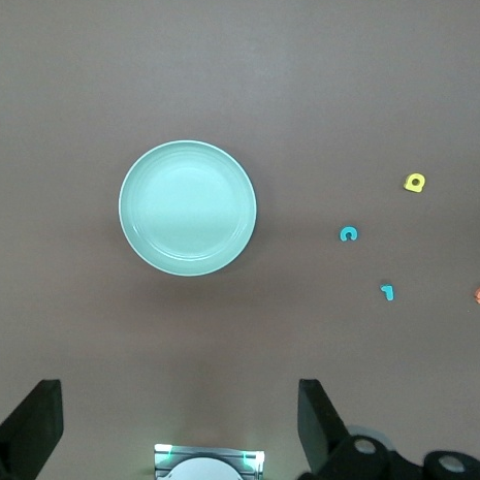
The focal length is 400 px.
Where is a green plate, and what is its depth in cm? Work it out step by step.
Position in the image: (186, 200)
Edge pixels: (119, 208), (255, 208)
Apparent span = 255 - 119 = 136 px
Actual span ≈ 19.6 cm
Depth = focal length · actual span / apparent span = 400 · 19.6 / 136 = 57.6 cm
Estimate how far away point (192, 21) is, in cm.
53.5
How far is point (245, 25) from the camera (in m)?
0.53
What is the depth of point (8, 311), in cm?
65.8
